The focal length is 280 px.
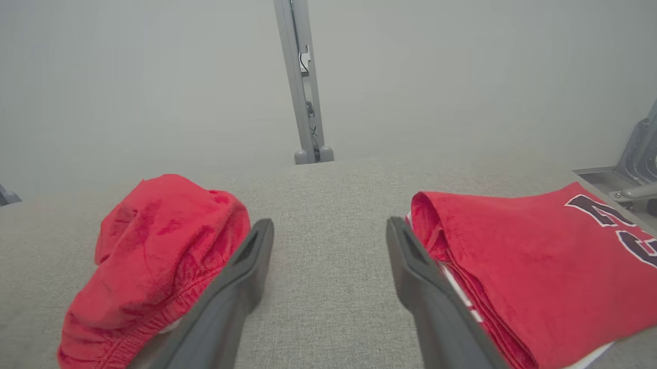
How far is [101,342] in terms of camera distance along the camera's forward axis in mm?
197

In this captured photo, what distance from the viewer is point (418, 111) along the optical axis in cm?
78.2

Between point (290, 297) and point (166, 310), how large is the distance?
0.315ft

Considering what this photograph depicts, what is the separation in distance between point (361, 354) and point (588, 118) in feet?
3.26

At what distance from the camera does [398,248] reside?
93mm

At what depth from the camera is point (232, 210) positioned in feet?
0.79

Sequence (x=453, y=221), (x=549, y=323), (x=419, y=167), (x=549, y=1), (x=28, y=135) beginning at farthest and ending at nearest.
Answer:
(x=28, y=135) → (x=549, y=1) → (x=419, y=167) → (x=453, y=221) → (x=549, y=323)

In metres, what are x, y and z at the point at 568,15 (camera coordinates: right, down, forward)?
(0.574, -0.404, 0.651)

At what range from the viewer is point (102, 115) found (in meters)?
0.74

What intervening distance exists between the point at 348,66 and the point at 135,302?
67.1 cm

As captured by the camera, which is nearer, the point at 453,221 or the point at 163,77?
the point at 453,221

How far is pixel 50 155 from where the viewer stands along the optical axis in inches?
31.19

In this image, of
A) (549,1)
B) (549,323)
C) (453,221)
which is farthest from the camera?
(549,1)

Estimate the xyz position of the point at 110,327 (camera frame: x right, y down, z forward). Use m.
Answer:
(-0.150, 0.098, 0.190)

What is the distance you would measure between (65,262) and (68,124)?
0.64 meters

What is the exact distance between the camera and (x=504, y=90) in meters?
0.76

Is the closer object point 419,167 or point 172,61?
point 419,167

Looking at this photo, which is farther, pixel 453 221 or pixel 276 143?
pixel 276 143

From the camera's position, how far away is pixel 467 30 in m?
0.67

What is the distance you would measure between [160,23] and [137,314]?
2.247 ft

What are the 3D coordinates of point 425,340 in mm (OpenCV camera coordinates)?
(25, 40, 73)

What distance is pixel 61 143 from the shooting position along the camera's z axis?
2.541ft

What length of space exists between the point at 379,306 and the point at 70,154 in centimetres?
98.7
